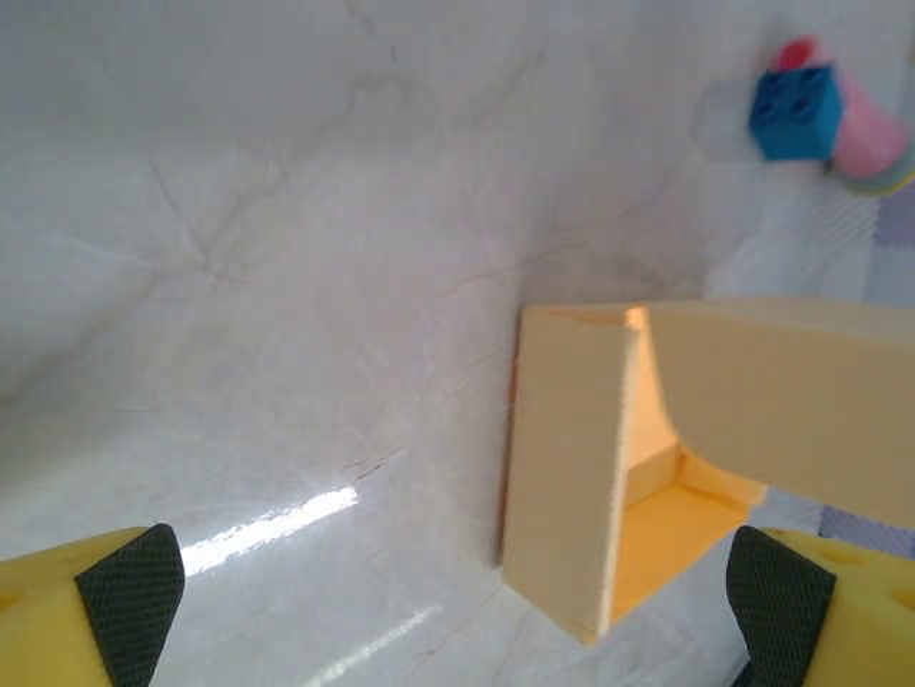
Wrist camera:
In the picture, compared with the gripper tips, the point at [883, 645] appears lower.
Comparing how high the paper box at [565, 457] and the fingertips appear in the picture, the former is higher.
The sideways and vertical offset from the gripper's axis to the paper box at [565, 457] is 3.6 centimetres to the right and 3.8 centimetres down.
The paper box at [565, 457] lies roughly 9.3 centimetres from the fingertips.
